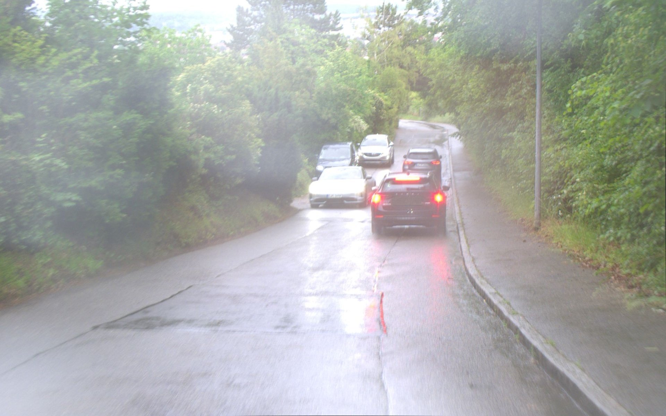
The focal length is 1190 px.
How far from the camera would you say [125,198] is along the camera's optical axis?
17.5 metres

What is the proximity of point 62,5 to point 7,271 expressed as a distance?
6.92m

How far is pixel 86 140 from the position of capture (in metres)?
16.7

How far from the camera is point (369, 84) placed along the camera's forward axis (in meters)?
72.1

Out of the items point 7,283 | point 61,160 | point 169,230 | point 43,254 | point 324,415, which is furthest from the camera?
point 169,230

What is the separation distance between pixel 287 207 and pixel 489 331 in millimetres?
22969

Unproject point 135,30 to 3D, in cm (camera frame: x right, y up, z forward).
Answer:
(-315, 278, 1914)

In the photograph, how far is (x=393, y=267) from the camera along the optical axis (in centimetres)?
1839

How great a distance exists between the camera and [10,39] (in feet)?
61.8

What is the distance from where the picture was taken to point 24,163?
47.6 feet

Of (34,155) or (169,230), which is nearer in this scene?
(34,155)

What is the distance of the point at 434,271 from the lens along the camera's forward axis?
17.8 m

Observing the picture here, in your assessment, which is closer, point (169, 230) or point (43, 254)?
point (43, 254)

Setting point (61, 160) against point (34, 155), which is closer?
point (34, 155)

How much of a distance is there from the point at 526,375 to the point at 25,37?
1055cm

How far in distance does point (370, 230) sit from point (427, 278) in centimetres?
1092

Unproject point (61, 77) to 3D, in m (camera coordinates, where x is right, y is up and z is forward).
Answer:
(-4.22, 1.97, 18.60)

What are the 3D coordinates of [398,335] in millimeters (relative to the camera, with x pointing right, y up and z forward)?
(628, -1207, 10990)

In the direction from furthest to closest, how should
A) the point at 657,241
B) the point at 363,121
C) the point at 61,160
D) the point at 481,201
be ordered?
the point at 363,121
the point at 481,201
the point at 61,160
the point at 657,241

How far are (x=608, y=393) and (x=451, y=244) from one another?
15.9m

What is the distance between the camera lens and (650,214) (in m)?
15.6

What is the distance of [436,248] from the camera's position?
22.4m

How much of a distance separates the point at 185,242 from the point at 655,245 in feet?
30.5
